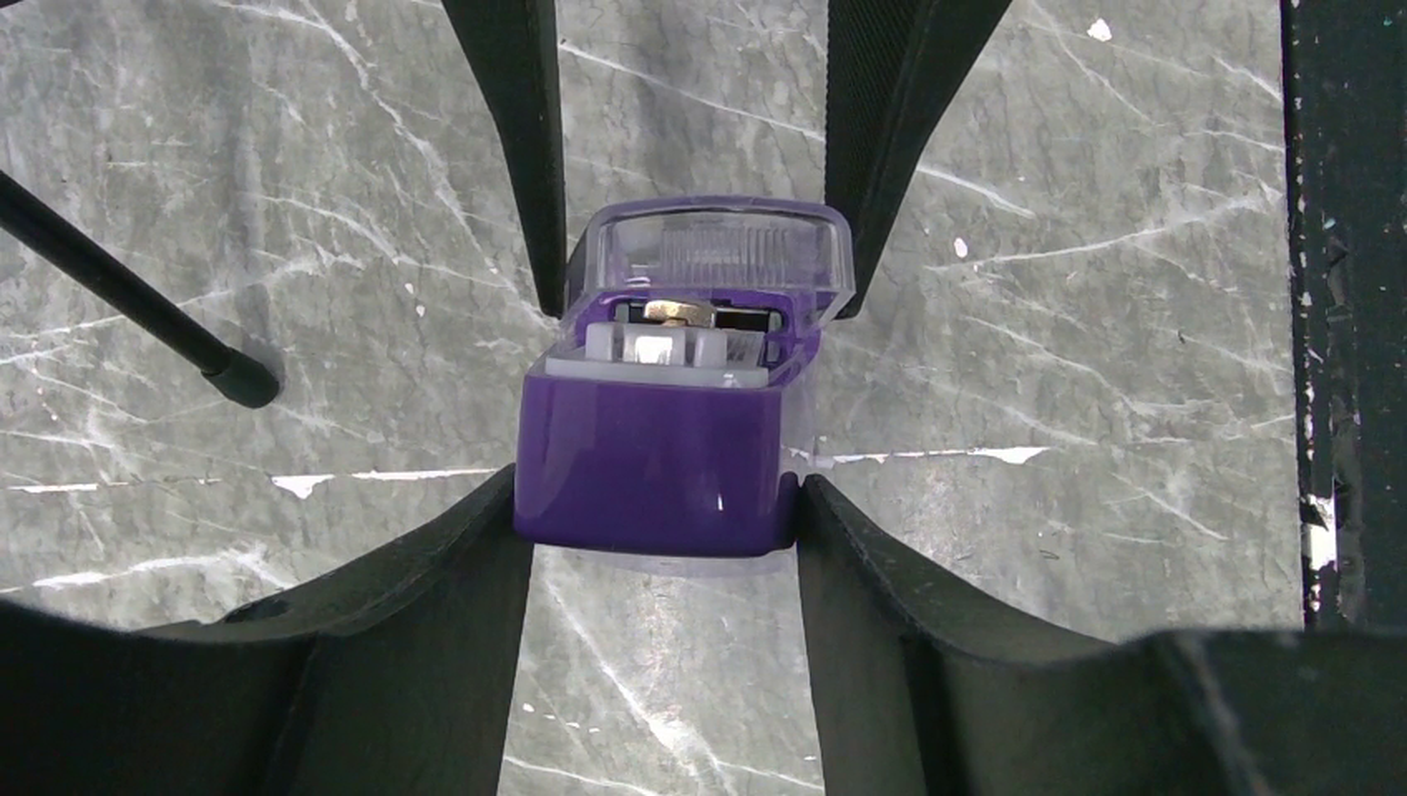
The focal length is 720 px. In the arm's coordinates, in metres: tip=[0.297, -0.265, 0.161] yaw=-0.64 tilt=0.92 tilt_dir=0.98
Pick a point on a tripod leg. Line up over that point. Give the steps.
Tripod leg: pixel (45, 224)
Going straight down, the gripper lands at: (672, 486)
Error right in the image ≈ -0.198 m
Error up in the image ≈ 0.070 m
Image right, in the arm's axes = (cos(yaw), sin(yaw)) = (cos(-0.64), sin(-0.64)) = (0.802, -0.597)
Image up, in the arm's axes = (-sin(yaw), cos(yaw)) = (0.597, 0.802)
Move = error right × image right + error up × image up = -0.198 × (0.802, -0.597) + 0.070 × (0.597, 0.802) = (-0.117, 0.174) m
New position = tip + move = (0.297, -0.265) + (-0.117, 0.174) = (0.180, -0.091) m
Length of the move = √((-0.117)² + 0.174²) = 0.210 m
Lined up before moving (within 0.02 m)? 0.210 ≥ 0.02, so no
